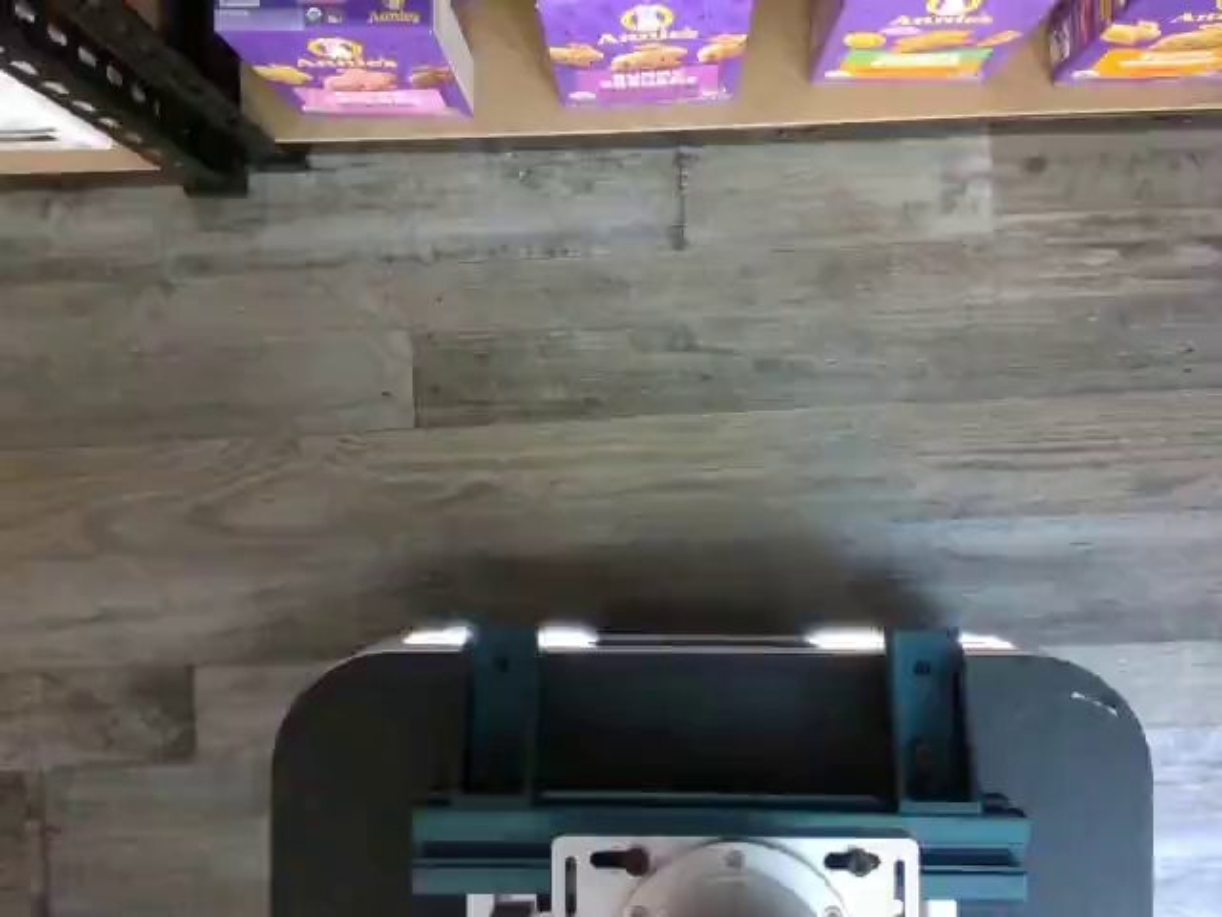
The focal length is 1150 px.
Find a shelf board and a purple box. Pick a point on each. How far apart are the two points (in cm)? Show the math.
Shelf board: pixel (516, 90), depth ≈ 92.6 cm
Purple box: pixel (621, 52), depth ≈ 80.8 cm
Difference in the image plane ≈ 8.6 cm
Depth difference = 92.6 - 80.8 = 11.8 cm
Distance = sqrt(difference in the image plane^2 + depth difference^2) = sqrt(8.6^2 + 11.8^2) = 14.6 cm
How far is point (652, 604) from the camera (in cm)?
98.7
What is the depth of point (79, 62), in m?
0.707
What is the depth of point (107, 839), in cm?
100.1
